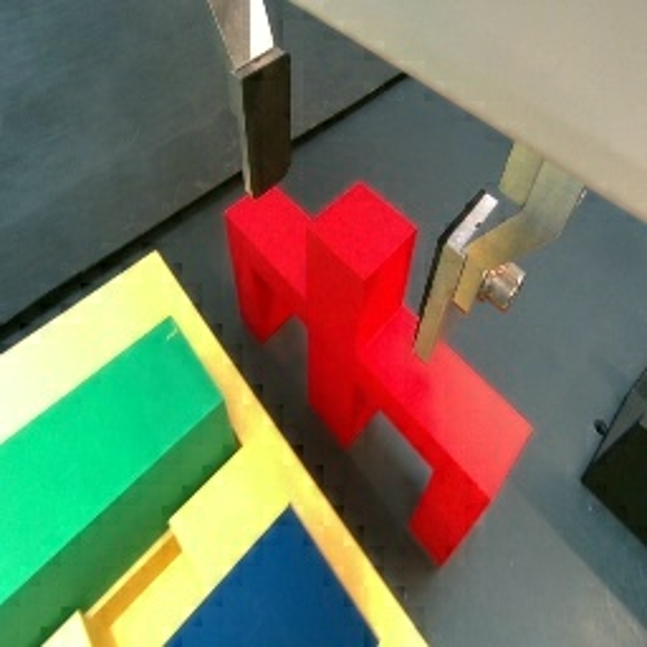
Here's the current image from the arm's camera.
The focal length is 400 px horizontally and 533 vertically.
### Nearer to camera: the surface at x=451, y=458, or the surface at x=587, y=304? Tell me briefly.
The surface at x=451, y=458.

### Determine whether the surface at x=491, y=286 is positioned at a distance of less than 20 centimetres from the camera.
Yep

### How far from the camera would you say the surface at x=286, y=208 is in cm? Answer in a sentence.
The depth is 20.6 centimetres.

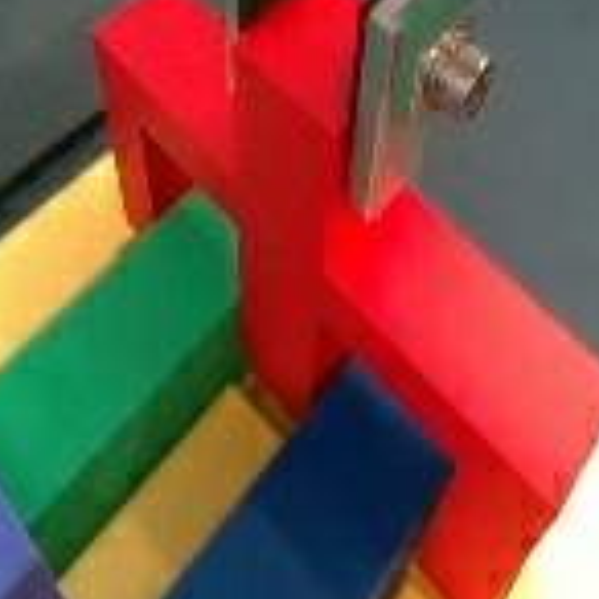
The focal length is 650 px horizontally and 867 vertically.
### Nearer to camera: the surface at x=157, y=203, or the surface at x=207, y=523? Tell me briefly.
The surface at x=207, y=523.

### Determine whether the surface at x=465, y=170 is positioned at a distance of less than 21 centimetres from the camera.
Nope

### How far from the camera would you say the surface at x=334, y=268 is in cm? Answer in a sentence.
The depth is 15.4 centimetres.

